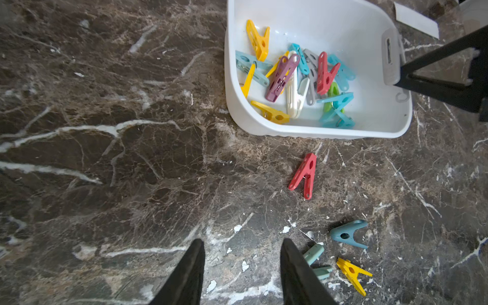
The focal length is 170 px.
If a bug swapped left and right in a detector, which object would it wrongly call the right one, the yellow peg at pixel <275, 116> or the yellow clothespin at pixel <351, 270>? Return JSON.

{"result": "the yellow peg"}

Relative to the yellow clothespin at pixel <351, 270>, is the camera's pointing error a leftward one? Return JSON.

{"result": "yes"}

